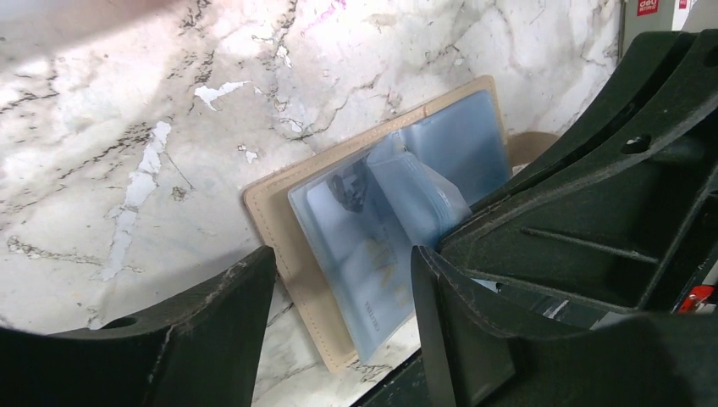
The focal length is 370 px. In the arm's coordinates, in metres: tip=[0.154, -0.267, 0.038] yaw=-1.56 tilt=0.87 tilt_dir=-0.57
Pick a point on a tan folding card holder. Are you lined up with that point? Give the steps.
Tan folding card holder: at (265, 195)
Spot straight below the gripper: (324, 244)
Gap right in the picture ~ -0.022 m
Gap up in the picture ~ 0.023 m
Picture right, in the arm's axes = (cos(yaw), sin(yaw)) = (cos(-1.56), sin(-1.56)) = (0.011, -1.000)
Picture up, in the arm's axes = (-sin(yaw), cos(yaw)) = (1.000, 0.011)
Move = gap right * picture right + gap up * picture up = -0.022 * (0.011, -1.000) + 0.023 * (1.000, 0.011) = (0.023, 0.022) m
Target = tip + move = (0.154, -0.267) + (0.023, 0.022) = (0.177, -0.245) m
Distance to move = sqrt(0.023**2 + 0.022**2) = 0.032 m
Lined up (within 0.02 m)? 0.032 >= 0.02, so no
